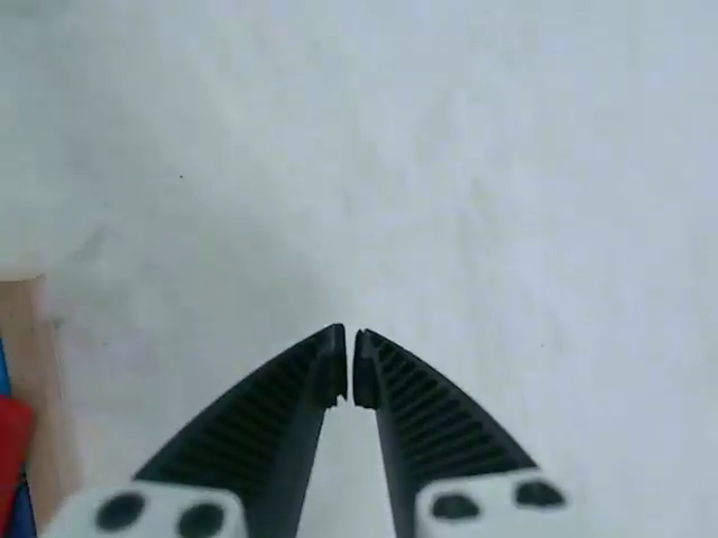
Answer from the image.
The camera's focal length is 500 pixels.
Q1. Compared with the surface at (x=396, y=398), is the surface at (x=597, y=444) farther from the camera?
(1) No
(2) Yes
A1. 2

